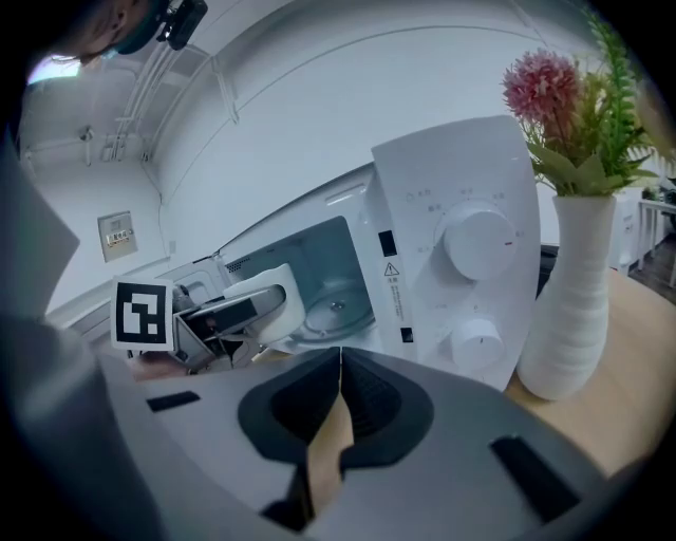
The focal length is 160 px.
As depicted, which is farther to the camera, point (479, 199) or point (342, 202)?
point (342, 202)

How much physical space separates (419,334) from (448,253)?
76 millimetres

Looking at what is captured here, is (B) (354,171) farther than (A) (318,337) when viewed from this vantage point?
No

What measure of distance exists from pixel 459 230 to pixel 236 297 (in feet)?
0.653

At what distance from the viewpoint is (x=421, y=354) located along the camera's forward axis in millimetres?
128

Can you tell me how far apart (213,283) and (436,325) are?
0.363m

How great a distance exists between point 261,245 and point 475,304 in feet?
0.798

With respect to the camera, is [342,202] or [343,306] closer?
[342,202]

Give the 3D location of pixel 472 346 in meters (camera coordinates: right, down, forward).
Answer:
(0.093, 0.054, 0.088)

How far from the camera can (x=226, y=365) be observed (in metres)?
0.141

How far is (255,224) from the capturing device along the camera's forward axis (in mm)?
196

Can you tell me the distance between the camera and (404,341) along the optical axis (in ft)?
0.547

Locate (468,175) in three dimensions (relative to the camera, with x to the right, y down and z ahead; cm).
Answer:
(7.1, -5.2, 6.7)

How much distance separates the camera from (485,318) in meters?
0.089

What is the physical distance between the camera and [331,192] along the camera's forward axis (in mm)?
140

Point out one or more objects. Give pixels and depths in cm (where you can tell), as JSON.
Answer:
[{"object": "cup", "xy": [289, 313], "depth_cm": 19.7}, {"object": "glass turntable", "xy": [336, 312]}, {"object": "white vase", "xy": [576, 300]}]

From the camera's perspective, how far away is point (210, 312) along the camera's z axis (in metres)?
0.126

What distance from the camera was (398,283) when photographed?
144 mm
